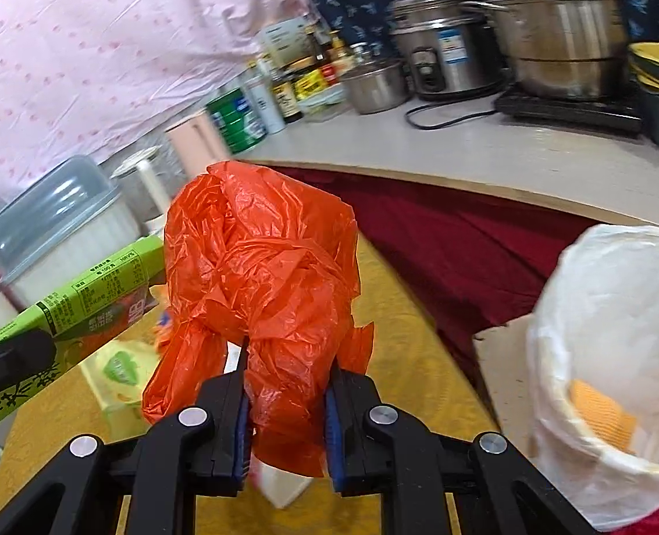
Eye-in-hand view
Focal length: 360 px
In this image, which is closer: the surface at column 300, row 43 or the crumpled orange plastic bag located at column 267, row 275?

crumpled orange plastic bag located at column 267, row 275

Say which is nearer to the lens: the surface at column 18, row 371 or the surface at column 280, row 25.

surface at column 18, row 371

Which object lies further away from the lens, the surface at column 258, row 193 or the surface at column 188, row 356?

surface at column 258, row 193

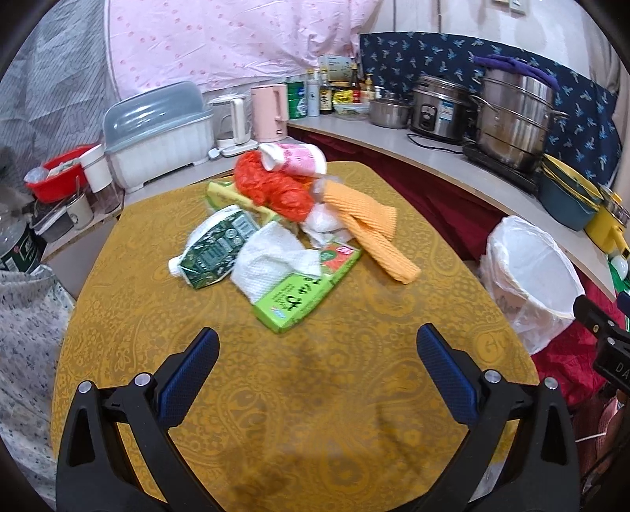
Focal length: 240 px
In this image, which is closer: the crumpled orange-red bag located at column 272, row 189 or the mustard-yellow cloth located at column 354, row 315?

mustard-yellow cloth

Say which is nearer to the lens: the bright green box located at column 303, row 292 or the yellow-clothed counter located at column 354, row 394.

yellow-clothed counter

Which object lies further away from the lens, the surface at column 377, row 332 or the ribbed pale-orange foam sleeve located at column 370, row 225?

ribbed pale-orange foam sleeve located at column 370, row 225

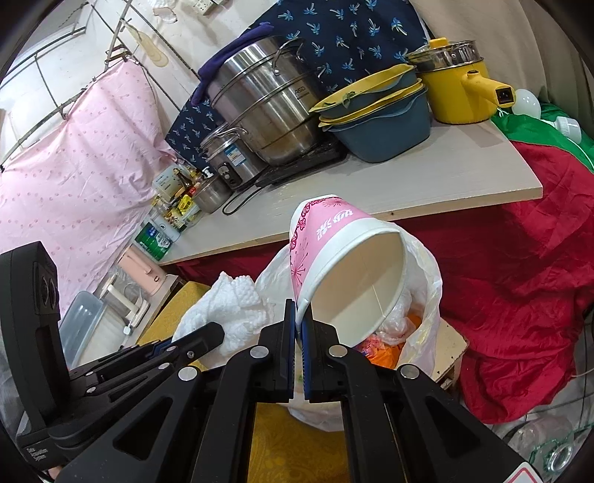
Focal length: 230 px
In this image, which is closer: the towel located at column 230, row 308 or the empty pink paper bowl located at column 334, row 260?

empty pink paper bowl

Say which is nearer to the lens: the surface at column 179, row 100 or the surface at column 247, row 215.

surface at column 247, row 215

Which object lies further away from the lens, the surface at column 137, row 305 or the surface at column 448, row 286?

surface at column 137, row 305

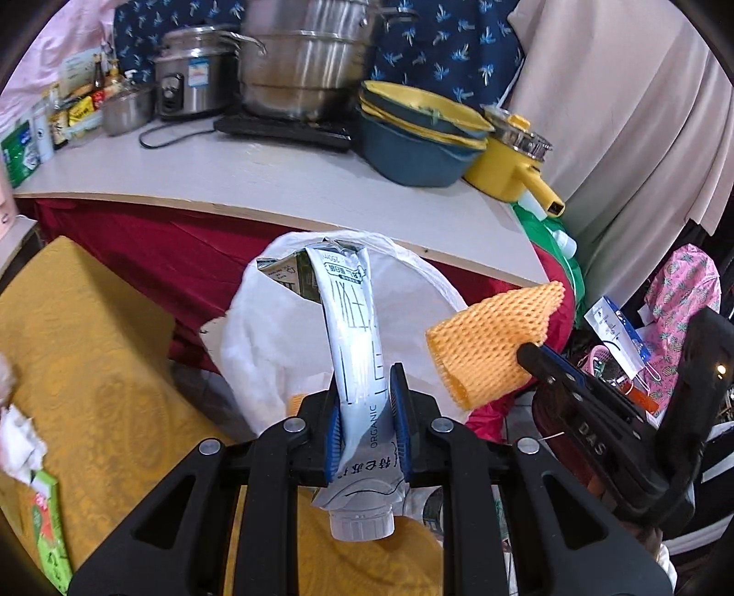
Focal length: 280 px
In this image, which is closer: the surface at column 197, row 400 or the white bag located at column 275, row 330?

white bag located at column 275, row 330

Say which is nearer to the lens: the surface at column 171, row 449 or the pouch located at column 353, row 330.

pouch located at column 353, row 330

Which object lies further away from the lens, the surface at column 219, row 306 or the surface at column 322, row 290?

surface at column 219, row 306

